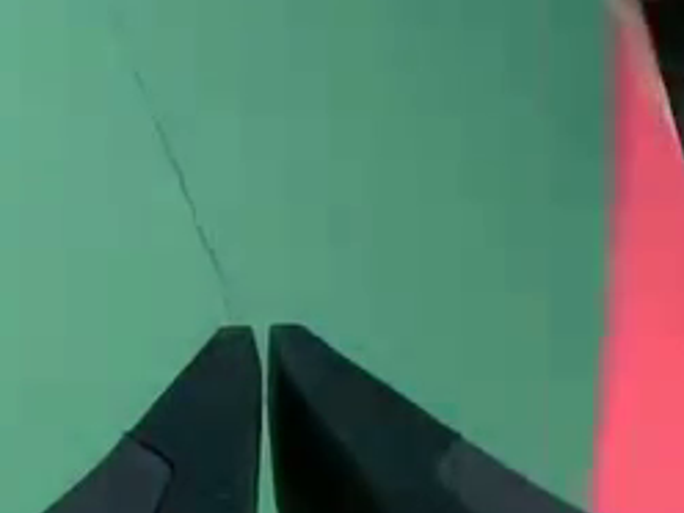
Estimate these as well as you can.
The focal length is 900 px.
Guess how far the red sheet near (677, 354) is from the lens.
About 23.7 cm
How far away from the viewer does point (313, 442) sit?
About 8.4 cm
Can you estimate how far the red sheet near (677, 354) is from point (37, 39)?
About 19.3 cm
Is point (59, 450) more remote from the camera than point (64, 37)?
Nope
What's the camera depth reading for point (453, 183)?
About 25.0 cm
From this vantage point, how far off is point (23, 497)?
About 20.2 cm
